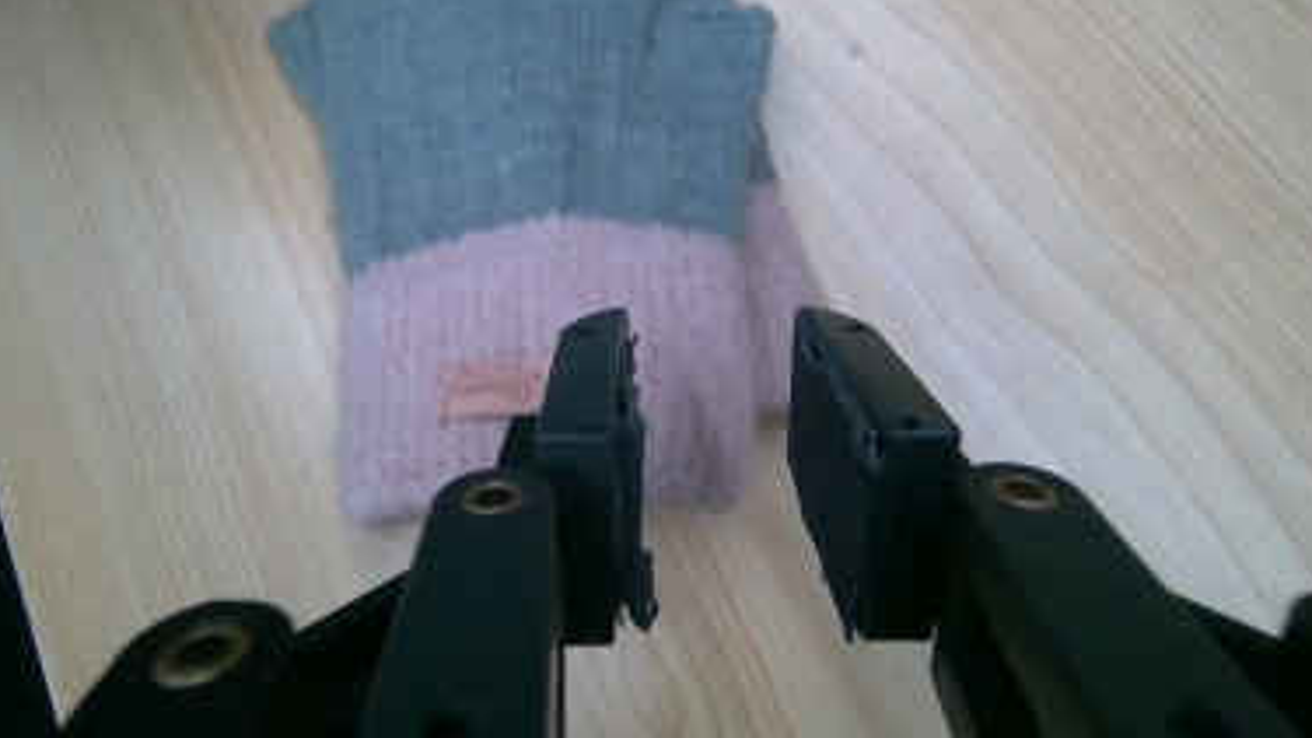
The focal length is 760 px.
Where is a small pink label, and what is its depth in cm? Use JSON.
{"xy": [491, 389], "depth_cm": 16.1}
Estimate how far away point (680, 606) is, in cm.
16.1
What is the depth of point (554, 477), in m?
0.07
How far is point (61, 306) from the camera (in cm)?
18.9
